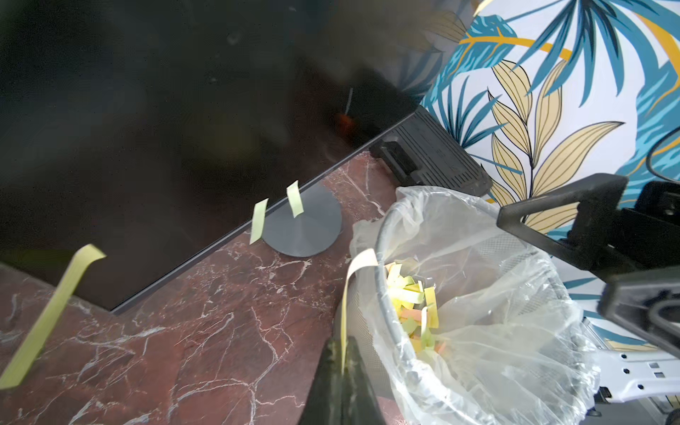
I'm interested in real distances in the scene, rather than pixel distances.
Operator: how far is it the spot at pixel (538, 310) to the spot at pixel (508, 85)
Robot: 59 cm
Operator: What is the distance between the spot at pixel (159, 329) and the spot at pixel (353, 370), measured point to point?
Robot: 43 cm
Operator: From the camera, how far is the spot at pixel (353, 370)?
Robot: 7 cm
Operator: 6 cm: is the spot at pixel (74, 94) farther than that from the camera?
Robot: yes
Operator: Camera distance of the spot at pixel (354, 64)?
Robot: 24 cm
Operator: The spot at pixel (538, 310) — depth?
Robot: 29 cm
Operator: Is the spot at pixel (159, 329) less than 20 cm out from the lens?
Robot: no
